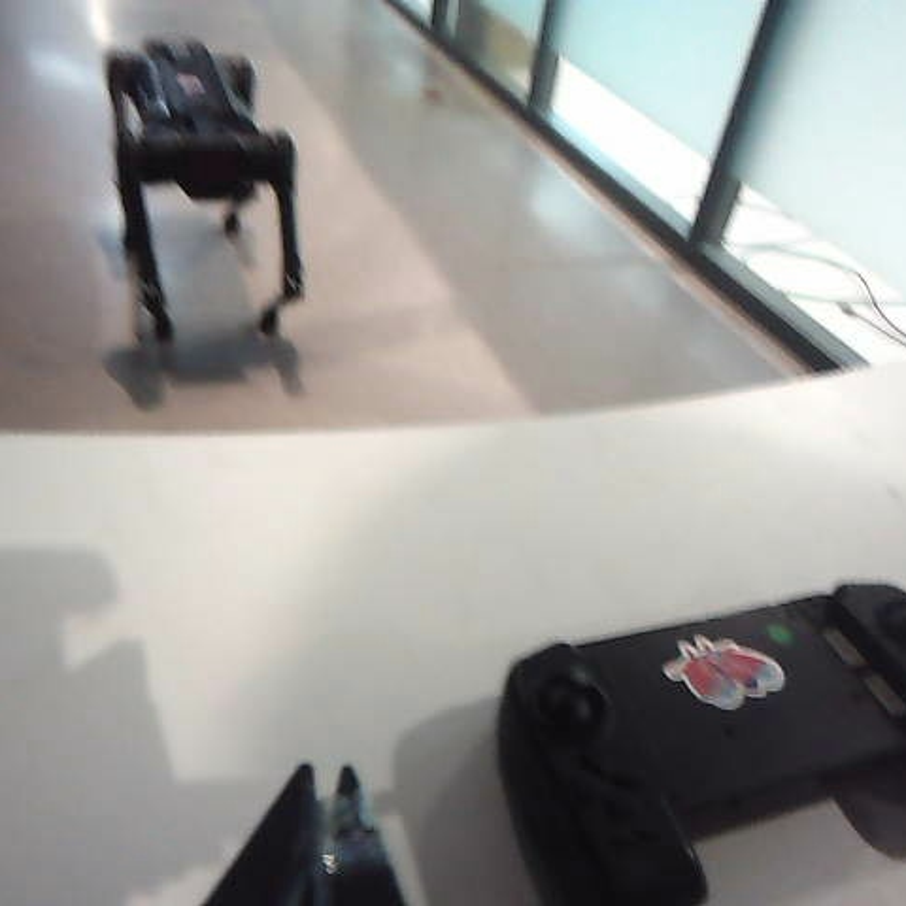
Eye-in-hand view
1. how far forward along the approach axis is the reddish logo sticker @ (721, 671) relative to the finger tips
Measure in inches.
8.4 inches
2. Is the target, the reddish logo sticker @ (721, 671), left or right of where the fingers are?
Right
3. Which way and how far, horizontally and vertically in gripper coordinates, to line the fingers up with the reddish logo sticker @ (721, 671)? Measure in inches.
Right: 5.6 inches, then down: 7.1 inches
